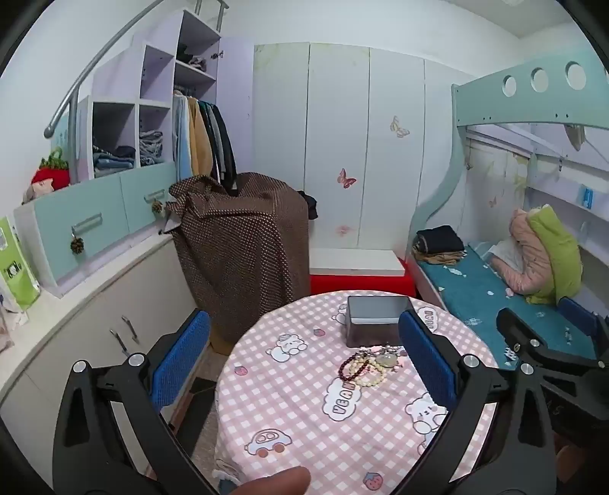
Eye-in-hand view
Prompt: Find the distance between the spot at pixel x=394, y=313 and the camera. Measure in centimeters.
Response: 50.4 centimeters

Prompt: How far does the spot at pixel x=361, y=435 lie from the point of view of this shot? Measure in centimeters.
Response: 25.6 centimeters

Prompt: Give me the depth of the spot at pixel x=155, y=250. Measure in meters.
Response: 0.755 meters

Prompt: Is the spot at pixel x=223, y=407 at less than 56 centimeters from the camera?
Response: yes

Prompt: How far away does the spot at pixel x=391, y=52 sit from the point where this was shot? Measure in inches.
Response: 42.8 inches

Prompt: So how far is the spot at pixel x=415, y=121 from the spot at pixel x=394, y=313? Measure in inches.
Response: 52.9 inches

